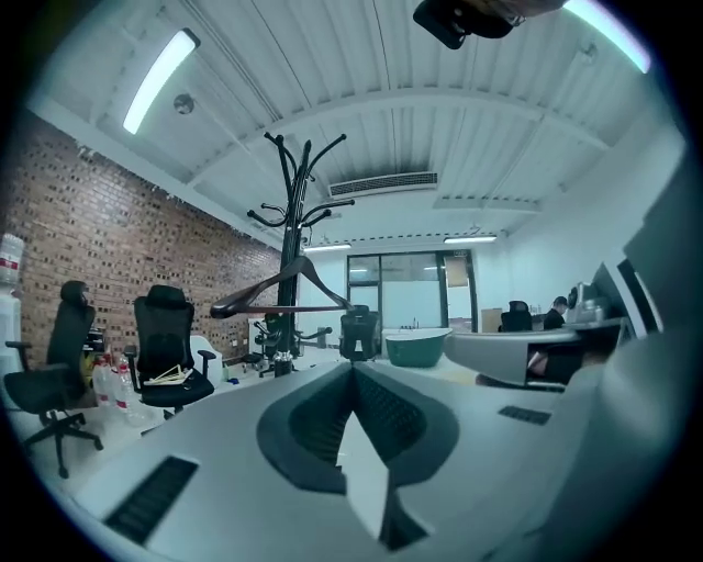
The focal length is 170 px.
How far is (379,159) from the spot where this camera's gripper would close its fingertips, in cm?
367.6

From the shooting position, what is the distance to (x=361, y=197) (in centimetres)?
330.7

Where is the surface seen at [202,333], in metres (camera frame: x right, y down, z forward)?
(-3.505, 1.285, 3.070)

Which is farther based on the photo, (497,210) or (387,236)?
(387,236)

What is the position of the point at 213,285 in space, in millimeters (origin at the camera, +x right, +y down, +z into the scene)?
(-3410, 176, 3456)

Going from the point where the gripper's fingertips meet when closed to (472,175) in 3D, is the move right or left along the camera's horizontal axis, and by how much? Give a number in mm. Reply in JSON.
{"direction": "right", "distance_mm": 2700}

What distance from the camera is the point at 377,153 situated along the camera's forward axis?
8.826ft

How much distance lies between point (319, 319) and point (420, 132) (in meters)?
6.928

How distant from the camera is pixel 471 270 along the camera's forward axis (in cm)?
588.9

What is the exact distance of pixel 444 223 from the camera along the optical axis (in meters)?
5.040

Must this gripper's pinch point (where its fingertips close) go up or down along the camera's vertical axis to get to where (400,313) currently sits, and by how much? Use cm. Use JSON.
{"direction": "down", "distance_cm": 133.3}

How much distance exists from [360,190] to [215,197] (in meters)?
3.678

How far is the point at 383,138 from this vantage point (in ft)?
7.795

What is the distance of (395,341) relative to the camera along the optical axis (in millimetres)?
4530

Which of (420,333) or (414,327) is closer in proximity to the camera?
(420,333)

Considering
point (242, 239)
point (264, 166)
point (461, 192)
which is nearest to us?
point (264, 166)

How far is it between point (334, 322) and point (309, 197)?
488.7 cm

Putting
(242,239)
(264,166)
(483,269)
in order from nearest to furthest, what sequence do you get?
(264,166), (242,239), (483,269)

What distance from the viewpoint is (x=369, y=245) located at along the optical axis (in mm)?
6802

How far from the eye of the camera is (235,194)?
3.502 metres

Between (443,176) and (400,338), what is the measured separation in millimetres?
4315

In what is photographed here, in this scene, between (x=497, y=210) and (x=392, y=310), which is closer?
(x=497, y=210)

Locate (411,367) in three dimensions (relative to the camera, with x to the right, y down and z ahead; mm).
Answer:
(1715, 2530, 4295)

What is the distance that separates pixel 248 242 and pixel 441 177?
5.454m

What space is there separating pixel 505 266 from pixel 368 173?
20.038 ft

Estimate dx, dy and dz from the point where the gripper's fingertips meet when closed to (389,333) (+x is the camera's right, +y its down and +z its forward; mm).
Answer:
(1343, 1876, 5569)

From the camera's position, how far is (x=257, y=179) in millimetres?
3135
